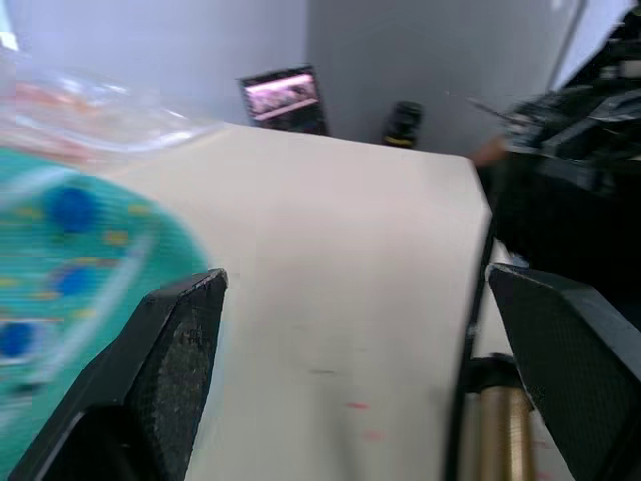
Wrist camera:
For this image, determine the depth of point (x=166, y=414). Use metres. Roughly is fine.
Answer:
about 0.06 metres
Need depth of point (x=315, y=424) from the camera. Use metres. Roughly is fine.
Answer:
about 0.21 metres
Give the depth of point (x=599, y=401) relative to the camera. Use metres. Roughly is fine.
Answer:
about 0.06 metres
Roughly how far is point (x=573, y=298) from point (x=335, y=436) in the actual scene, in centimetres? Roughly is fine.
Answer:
about 17 centimetres
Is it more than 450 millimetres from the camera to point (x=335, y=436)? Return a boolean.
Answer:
false
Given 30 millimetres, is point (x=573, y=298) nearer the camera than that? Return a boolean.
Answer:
false
